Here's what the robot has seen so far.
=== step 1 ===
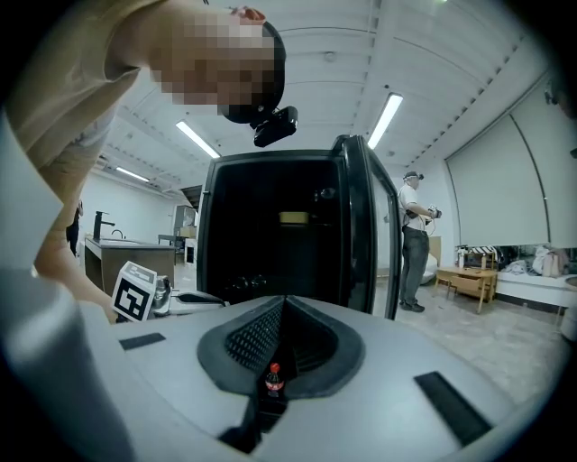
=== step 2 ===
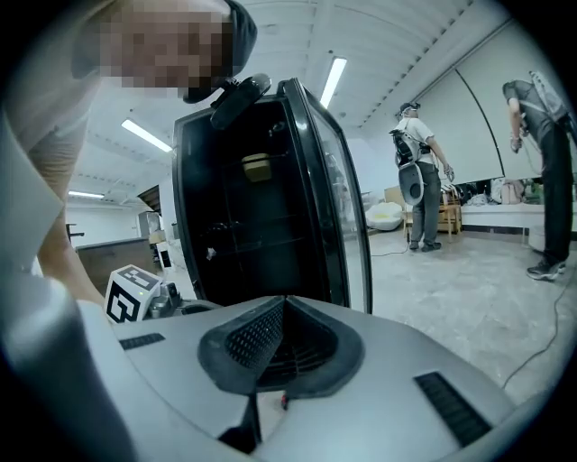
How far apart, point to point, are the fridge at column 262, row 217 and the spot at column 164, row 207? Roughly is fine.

446cm

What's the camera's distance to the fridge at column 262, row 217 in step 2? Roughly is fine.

61cm

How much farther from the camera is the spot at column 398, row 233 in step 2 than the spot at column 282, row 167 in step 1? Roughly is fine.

199cm

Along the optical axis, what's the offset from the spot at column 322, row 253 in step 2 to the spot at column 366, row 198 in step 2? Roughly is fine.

333cm

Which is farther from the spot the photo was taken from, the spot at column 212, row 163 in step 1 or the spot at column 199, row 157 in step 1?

the spot at column 199, row 157 in step 1

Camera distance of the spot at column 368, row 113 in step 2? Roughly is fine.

256cm

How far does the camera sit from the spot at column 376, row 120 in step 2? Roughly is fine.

255cm

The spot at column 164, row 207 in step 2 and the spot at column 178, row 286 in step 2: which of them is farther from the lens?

the spot at column 164, row 207 in step 2

